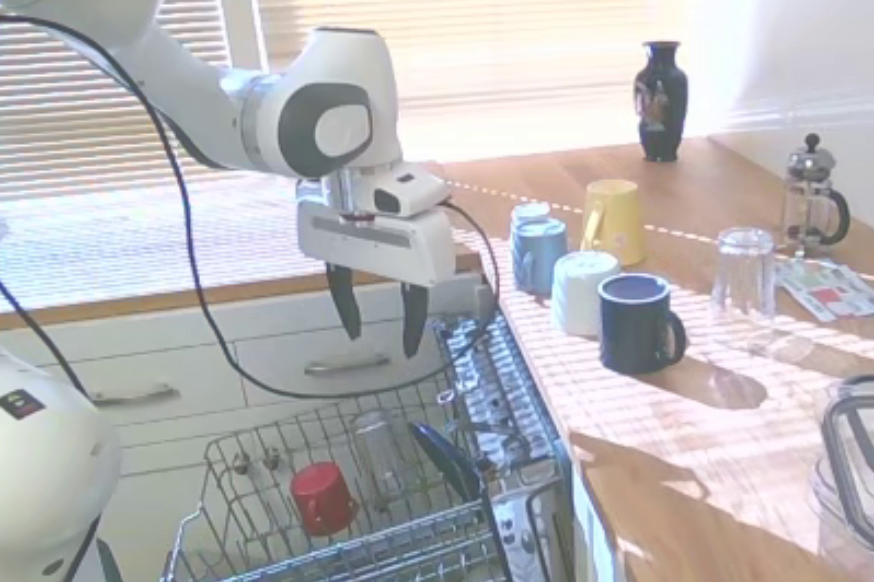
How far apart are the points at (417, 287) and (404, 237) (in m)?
0.06
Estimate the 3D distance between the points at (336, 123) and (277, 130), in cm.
5.4
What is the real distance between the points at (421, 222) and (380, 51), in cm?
17.0
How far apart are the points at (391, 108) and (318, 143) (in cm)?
11.5
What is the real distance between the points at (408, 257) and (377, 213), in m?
0.05
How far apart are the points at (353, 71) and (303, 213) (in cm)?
20.3
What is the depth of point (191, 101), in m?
0.79
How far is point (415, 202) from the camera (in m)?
0.85
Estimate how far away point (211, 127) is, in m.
0.79
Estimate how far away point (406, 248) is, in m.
0.88
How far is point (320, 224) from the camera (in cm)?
94.6
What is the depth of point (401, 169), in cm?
88.7
